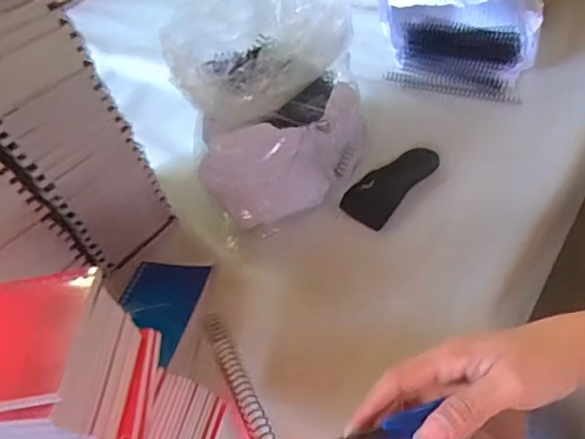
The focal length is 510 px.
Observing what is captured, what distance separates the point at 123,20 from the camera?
36.44 inches

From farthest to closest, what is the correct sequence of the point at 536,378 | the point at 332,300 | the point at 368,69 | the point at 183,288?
the point at 368,69
the point at 183,288
the point at 332,300
the point at 536,378

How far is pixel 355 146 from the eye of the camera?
550 millimetres

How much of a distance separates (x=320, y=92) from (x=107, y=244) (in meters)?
0.26

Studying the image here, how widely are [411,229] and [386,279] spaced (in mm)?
59

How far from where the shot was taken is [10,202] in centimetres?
45.7

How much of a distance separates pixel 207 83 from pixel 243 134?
5.5cm

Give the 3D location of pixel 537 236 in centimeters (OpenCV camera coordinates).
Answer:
(24.3, 1.7, 47.1)

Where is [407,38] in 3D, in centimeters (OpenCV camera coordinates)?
(16.2, -24.6, 69.5)

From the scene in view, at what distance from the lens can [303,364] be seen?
0.43m

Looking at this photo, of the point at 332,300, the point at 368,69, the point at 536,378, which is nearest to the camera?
the point at 536,378

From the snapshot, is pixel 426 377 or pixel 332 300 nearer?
pixel 426 377

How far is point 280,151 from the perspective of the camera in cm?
50.4

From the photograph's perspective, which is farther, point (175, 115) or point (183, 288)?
point (175, 115)

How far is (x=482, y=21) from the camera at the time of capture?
2.177 ft

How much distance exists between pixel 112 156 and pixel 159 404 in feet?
0.75

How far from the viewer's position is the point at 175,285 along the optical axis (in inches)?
20.37

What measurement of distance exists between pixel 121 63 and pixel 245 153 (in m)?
0.42

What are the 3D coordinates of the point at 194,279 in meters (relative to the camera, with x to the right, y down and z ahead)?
(-0.089, 0.059, 0.518)

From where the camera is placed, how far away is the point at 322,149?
1.706 feet

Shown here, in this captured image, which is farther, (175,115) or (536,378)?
(175,115)

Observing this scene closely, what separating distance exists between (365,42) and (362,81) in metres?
0.08

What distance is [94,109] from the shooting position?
463mm
